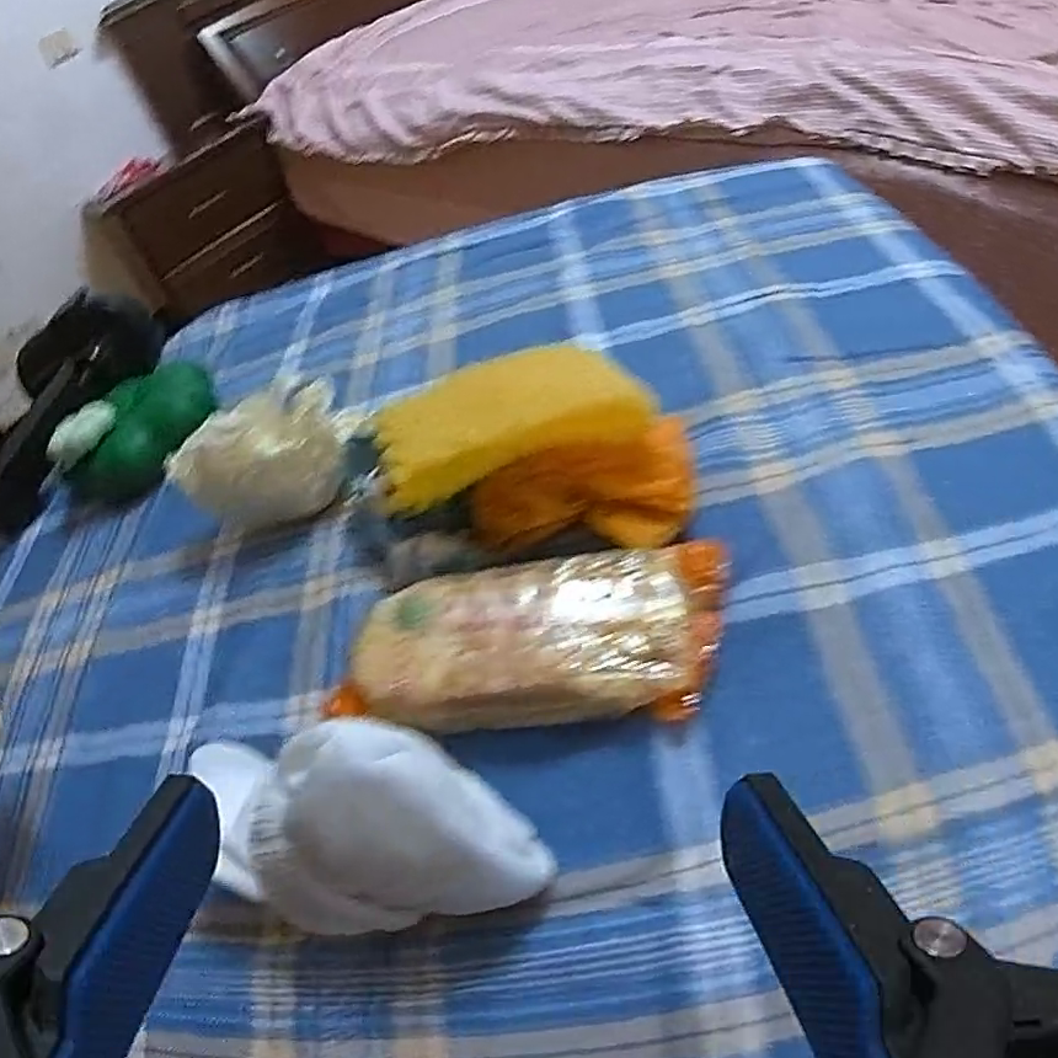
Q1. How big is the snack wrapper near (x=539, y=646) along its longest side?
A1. approximately 9.7 centimetres

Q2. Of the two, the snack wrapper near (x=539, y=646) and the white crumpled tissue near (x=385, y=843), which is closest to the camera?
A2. the white crumpled tissue

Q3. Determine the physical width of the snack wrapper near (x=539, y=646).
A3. approximately 4.3 centimetres

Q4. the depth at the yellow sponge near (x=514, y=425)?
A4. approximately 20.7 centimetres

